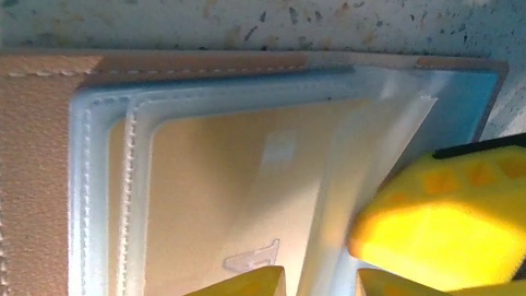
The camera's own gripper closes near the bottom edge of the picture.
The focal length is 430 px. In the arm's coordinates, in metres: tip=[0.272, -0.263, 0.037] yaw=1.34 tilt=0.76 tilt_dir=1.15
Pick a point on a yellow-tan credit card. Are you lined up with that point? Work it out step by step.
Yellow-tan credit card: pixel (211, 189)
Where the gripper would land if it went straight down: (255, 229)
Gap right in the picture: about -0.009 m
Gap up in the picture: about 0.018 m
Picture right, in the arm's axes = (cos(yaw), sin(yaw)) = (cos(1.34), sin(1.34)) = (0.229, 0.973)
Picture up, in the arm's axes = (-sin(yaw), cos(yaw)) = (-0.973, 0.229)
Move = gap right * picture right + gap up * picture up = -0.009 * (0.229, 0.973) + 0.018 * (-0.973, 0.229) = (-0.020, -0.005) m
Target = tip + move = (0.272, -0.263) + (-0.020, -0.005) = (0.252, -0.268) m
Length of the move = sqrt((-0.020)^2 + (-0.005)^2) = 0.021 m
Lined up (within 0.02 m)? 0.021 >= 0.02, so no
